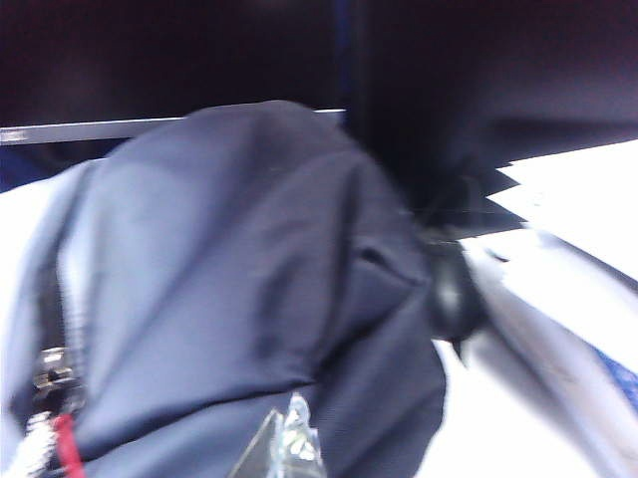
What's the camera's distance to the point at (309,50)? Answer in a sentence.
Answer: The distance from the camera to the point at (309,50) is 16.2 in.
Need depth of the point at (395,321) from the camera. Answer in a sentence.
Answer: From where the picture was taken, the point at (395,321) is about 8.3 in away.
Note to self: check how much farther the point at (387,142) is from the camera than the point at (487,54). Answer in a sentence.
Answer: Subtracting the depth of the point at (487,54) from that of the point at (387,142) gives 2.4 in.
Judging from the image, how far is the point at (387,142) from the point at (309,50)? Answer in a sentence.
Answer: The vector from the point at (387,142) to the point at (309,50) has a length of 4.3 in.
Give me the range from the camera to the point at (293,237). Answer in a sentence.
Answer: In this image, the depth of the point at (293,237) is roughly 8.6 in.
